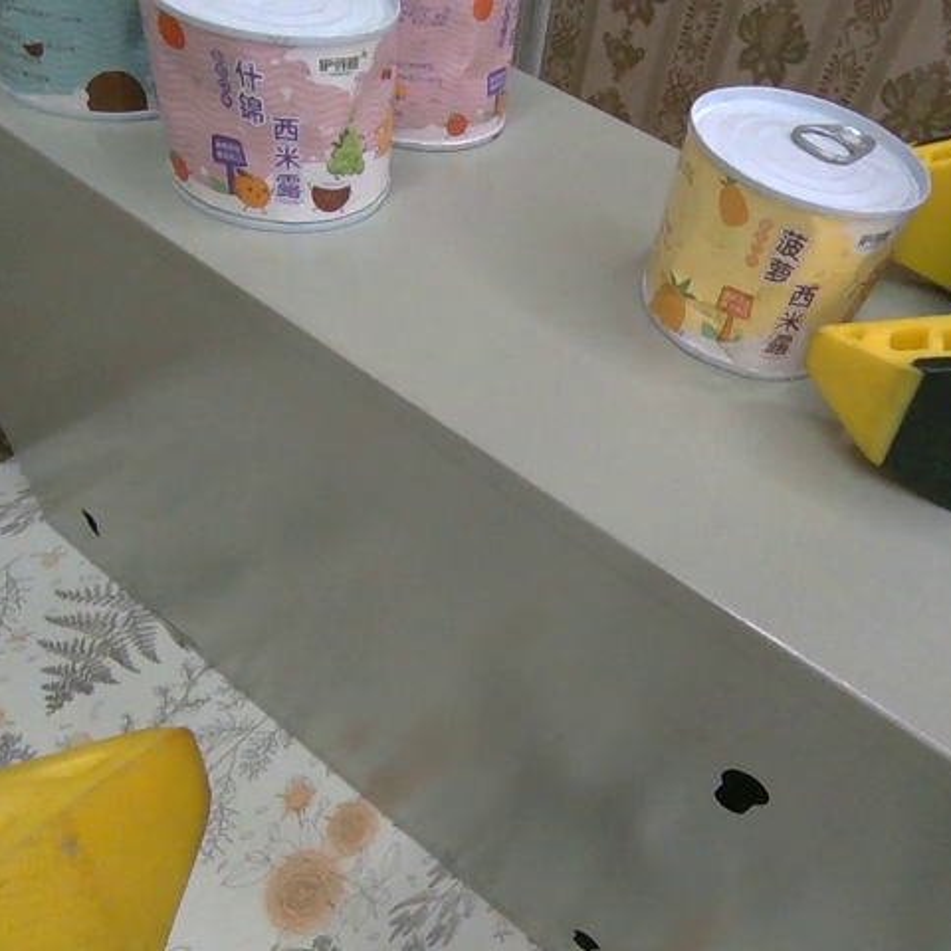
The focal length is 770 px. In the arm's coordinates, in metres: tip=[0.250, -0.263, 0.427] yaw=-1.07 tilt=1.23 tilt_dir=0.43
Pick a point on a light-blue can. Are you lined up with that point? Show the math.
Light-blue can: at (74, 58)
Spot straight below the gripper: (523, 905)
Error right in the image ≈ -0.168 m
Error up in the image ≈ 0.239 m
Image right, in the arm's axes = (cos(yaw), sin(yaw)) = (cos(-1.07), sin(-1.07)) = (0.480, -0.877)
Image up, in the arm's axes = (-sin(yaw), cos(yaw)) = (0.877, 0.480)
Move = error right * image right + error up * image up = -0.168 * (0.480, -0.877) + 0.239 * (0.877, 0.480) = (0.129, 0.262) m
Target = tip + move = (0.250, -0.263) + (0.129, 0.262) = (0.379, -0.001) m
Length of the move = sqrt(0.129^2 + 0.262^2) = 0.292 m
Lined up (within 0.02 m)? 0.292 >= 0.02, so no
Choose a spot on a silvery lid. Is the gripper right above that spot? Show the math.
Silvery lid: at (813, 153)
Spot straight below the gripper: (523, 905)
Error right in the image ≈ 0.068 m
Error up in the image ≈ 0.184 m
Image right, in the arm's axes = (cos(yaw), sin(yaw)) = (cos(-1.07), sin(-1.07)) = (0.480, -0.877)
Image up, in the arm's axes = (-sin(yaw), cos(yaw)) = (0.877, 0.480)
Move = error right * image right + error up * image up = 0.068 * (0.480, -0.877) + 0.184 * (0.877, 0.480) = (0.194, 0.029) m
Target = tip + move = (0.250, -0.263) + (0.194, 0.029) = (0.444, -0.234) m
Length of the move = sqrt(0.194^2 + 0.029^2) = 0.196 m
Lined up (within 0.02 m)? 0.196 >= 0.02, so no
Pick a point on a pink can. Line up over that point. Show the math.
Pink can: at (456, 44)
Spot straight below the gripper: (523, 905)
Error right in the image ≈ -0.044 m
Error up in the image ≈ 0.267 m
Image right, in the arm's axes = (cos(yaw), sin(yaw)) = (cos(-1.07), sin(-1.07)) = (0.480, -0.877)
Image up, in the arm's axes = (-sin(yaw), cos(yaw)) = (0.877, 0.480)
Move = error right * image right + error up * image up = -0.044 * (0.480, -0.877) + 0.267 * (0.877, 0.480) = (0.213, 0.167) m
Target = tip + move = (0.250, -0.263) + (0.213, 0.167) = (0.463, -0.096) m
Length of the move = sqrt(0.213^2 + 0.167^2) = 0.271 m
Lined up before the move (within 0.02 m)? 0.271 >= 0.02, so no
